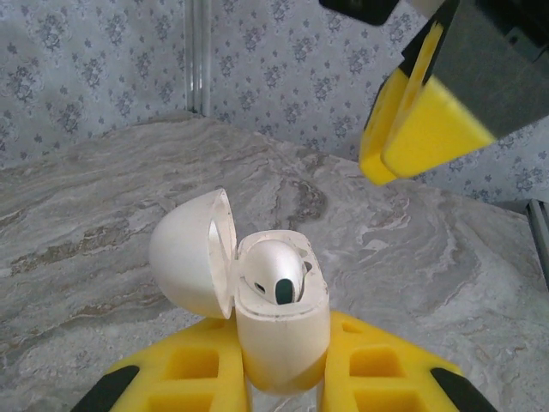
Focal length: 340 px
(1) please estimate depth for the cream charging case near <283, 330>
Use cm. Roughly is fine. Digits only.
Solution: 6
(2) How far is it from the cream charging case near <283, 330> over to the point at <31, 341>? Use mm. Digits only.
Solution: 296
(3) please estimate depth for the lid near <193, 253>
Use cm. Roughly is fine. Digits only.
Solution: 6
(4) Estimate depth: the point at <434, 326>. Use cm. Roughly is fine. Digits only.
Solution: 33
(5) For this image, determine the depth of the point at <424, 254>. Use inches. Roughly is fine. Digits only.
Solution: 17
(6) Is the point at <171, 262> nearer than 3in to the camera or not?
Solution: Yes.
